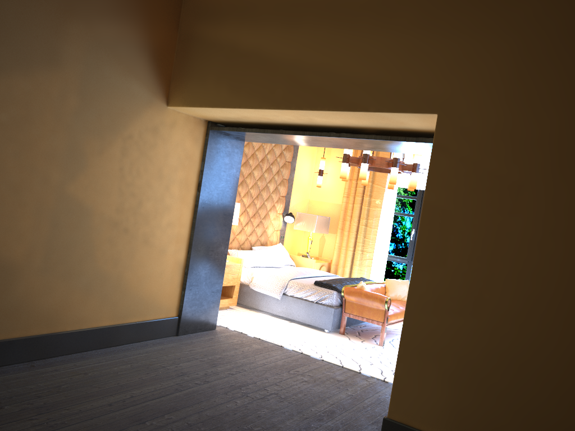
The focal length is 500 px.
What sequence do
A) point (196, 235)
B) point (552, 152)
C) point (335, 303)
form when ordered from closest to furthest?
point (552, 152), point (196, 235), point (335, 303)

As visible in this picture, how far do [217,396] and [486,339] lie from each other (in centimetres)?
193

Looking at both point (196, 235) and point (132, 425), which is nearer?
point (132, 425)

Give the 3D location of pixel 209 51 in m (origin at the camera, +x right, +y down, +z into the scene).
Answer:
(-0.68, -1.51, 4.31)

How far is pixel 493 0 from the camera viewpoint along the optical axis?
306 cm

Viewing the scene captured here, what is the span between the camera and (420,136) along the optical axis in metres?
4.06

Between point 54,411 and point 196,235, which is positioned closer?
point 54,411

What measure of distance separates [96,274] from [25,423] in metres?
1.51

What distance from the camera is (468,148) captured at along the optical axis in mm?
3090

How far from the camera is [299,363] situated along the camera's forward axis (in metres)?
4.77

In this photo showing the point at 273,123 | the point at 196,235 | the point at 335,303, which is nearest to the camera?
the point at 273,123

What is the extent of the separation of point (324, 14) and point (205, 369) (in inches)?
118

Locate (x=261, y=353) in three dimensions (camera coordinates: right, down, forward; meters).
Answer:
(-0.25, 1.26, 4.91)

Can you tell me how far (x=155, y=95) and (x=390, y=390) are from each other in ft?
11.0

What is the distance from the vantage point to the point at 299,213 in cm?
855

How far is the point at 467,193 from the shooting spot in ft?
10.1

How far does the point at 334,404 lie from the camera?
387 cm

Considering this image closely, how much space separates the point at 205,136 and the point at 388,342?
11.0ft

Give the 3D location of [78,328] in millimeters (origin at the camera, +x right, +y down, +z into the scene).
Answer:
(-1724, 846, 4104)

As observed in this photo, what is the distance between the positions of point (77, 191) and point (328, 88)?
2.10 metres

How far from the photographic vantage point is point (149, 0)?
4209mm

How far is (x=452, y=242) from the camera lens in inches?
122

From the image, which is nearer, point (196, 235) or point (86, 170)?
point (86, 170)
